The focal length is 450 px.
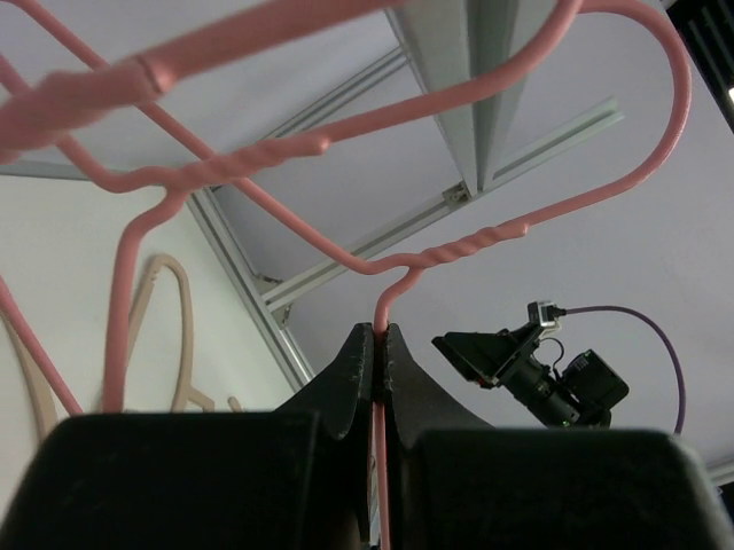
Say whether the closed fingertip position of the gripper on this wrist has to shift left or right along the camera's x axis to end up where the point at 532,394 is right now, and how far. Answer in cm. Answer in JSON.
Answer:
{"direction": "right", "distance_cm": 21.4}

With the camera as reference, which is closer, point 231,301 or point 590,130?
point 590,130

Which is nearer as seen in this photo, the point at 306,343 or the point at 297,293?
the point at 297,293

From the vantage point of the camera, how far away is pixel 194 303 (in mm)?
737

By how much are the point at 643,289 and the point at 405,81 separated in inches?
24.43

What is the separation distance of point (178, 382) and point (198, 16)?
0.466 m

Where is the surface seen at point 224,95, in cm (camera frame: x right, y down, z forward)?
(-23.3, -28.2, 69.7)

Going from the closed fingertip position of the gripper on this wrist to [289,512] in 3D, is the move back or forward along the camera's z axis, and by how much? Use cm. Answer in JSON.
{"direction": "back", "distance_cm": 11.6}

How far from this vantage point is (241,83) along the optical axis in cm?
68.7

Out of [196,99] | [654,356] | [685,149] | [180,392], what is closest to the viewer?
[180,392]

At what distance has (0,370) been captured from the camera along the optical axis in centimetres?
43.1

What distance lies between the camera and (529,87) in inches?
33.35

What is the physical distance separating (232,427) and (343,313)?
96.8 cm

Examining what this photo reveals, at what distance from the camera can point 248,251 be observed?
3.348ft

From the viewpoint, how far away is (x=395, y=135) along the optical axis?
2.994 feet

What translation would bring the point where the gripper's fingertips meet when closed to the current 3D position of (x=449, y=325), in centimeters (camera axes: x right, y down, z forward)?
(16.1, 8.8, 80.3)

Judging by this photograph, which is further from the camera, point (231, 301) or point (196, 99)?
point (231, 301)

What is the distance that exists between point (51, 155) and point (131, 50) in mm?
214

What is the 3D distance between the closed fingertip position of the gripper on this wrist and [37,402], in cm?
45.6

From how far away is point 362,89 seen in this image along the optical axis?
0.905 metres

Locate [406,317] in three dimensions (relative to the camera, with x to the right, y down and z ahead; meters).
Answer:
(0.073, 0.091, 0.970)

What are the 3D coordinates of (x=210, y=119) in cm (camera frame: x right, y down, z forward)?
(-27.2, -26.2, 74.7)

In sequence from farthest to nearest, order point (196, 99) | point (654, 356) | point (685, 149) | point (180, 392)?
1. point (654, 356)
2. point (685, 149)
3. point (196, 99)
4. point (180, 392)

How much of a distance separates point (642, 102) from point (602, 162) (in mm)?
122

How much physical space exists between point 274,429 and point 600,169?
0.945 metres

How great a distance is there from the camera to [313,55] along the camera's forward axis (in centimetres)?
72.7

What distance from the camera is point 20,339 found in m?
0.457
